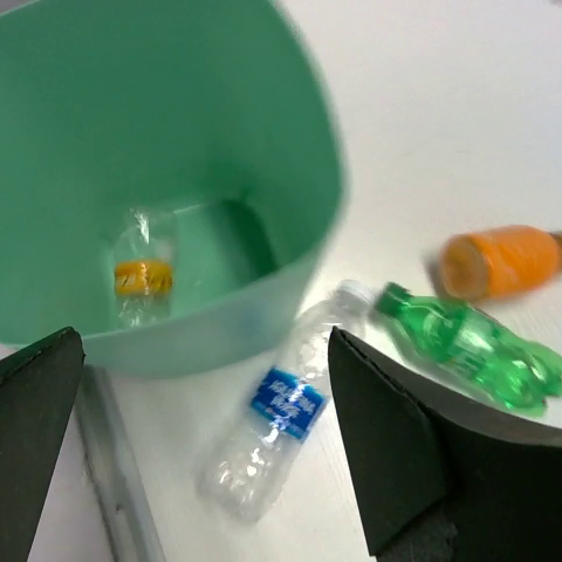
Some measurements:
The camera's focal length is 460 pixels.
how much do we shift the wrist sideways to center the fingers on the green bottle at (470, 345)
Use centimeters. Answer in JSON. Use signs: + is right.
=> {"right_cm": 20.7}
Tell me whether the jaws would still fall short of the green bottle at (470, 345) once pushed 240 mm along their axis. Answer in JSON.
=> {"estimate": false}
